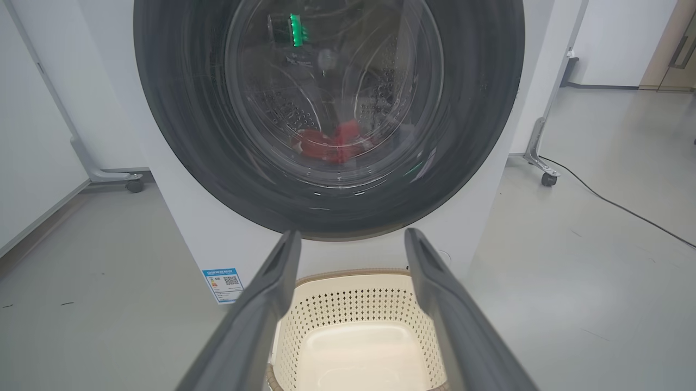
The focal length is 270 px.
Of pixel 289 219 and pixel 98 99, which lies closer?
pixel 289 219

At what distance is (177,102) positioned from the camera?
294 millimetres

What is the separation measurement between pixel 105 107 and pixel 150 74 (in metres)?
0.84

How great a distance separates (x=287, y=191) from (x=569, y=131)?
1.75 m

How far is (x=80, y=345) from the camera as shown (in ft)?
1.64

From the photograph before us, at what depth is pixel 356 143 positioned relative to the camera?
0.47 m

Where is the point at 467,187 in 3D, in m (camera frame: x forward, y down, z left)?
(0.451, -0.007, -0.206)

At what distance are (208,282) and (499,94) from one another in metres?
0.59

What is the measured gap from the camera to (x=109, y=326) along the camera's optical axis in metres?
0.54

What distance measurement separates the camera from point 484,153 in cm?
37.0

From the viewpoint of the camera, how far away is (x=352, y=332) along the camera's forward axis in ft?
1.69

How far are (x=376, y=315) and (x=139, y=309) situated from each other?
1.730 ft

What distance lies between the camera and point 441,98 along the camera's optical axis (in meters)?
0.36

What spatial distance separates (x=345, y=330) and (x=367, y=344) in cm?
4.9

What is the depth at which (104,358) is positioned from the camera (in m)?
0.48

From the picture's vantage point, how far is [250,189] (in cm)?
37.1

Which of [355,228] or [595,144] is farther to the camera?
[595,144]

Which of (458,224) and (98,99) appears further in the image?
(98,99)

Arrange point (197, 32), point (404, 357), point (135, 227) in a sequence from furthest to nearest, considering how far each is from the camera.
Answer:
point (135, 227) → point (404, 357) → point (197, 32)

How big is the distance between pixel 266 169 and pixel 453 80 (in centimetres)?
28.4

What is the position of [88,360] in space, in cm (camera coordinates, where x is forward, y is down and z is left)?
(47.6, 32.8, 50.6)

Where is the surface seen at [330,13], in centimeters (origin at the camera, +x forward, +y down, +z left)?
(33.6, -23.3, 2.3)

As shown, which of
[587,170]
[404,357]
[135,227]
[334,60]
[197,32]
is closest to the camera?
[197,32]
